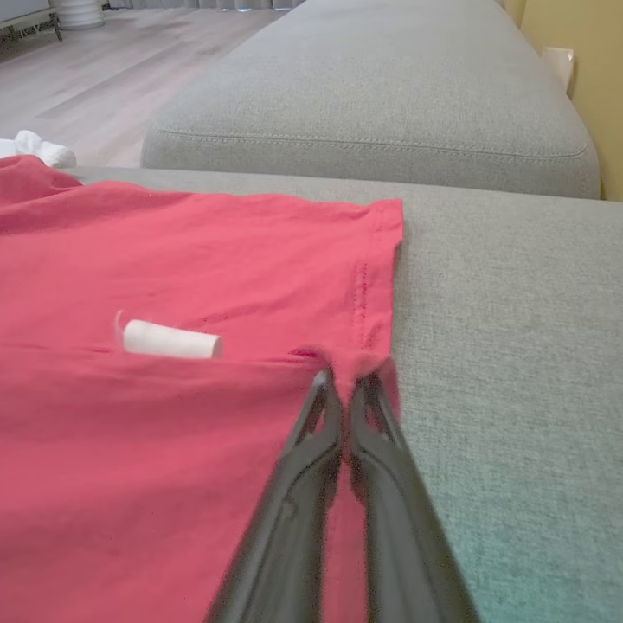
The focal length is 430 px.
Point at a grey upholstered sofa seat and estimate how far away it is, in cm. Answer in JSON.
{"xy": [380, 89], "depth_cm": 50.1}
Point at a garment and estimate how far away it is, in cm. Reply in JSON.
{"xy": [30, 465], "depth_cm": 12.7}
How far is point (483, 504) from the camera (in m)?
0.133
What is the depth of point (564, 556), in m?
0.123
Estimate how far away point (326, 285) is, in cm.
19.1
